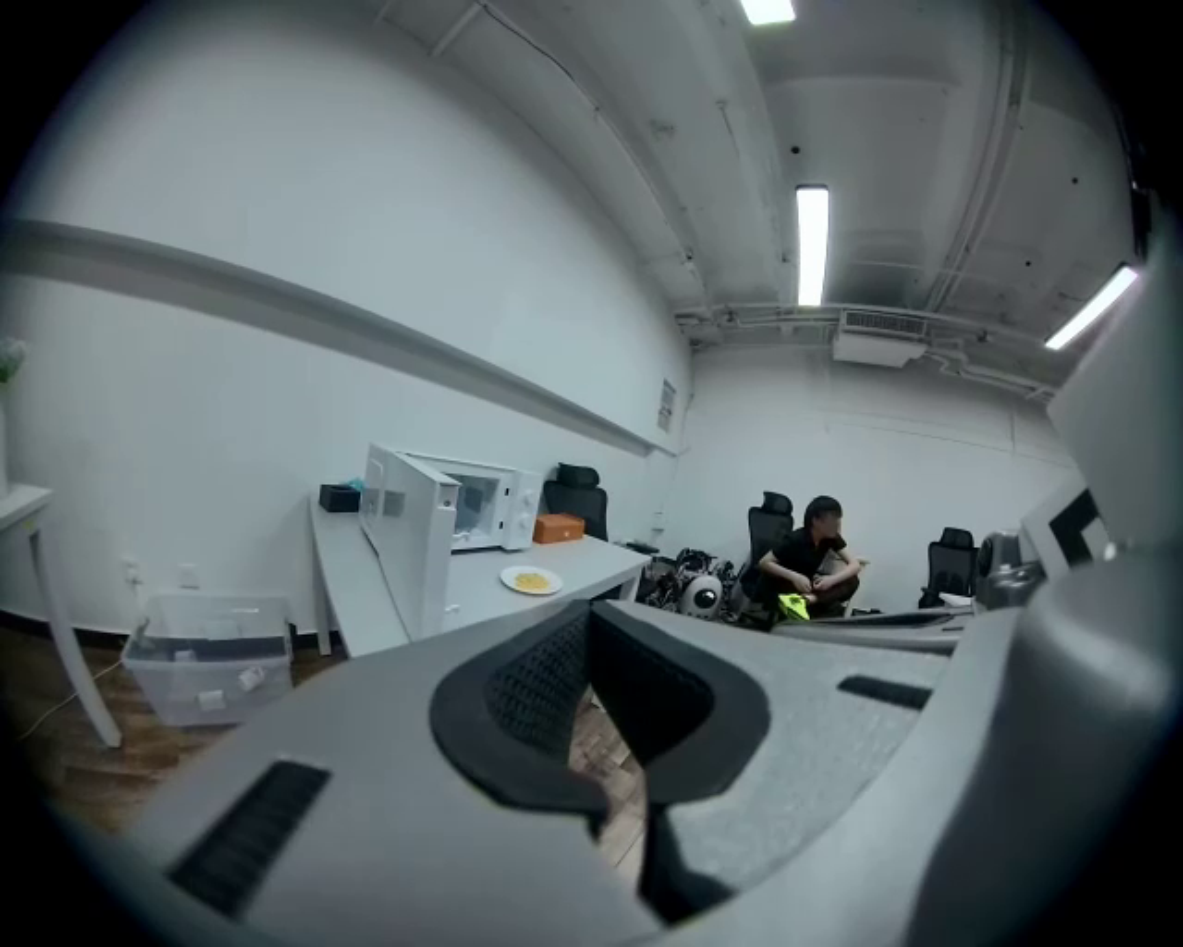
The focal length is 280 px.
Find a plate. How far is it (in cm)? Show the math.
Position in the image: (531, 581)
Edge pixels: (501, 581), (561, 581)
Span in the image = 561 - 501 = 60 px
Physical span ≈ 14.8 cm
Distance from the camera = focal length · physical span / span in the image = 280 · 14.8 / 60 = 69.1 cm
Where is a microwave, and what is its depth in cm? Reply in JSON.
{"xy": [466, 502], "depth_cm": 89.5}
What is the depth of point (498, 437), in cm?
158.1
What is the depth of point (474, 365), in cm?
137.1
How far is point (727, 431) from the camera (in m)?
3.360
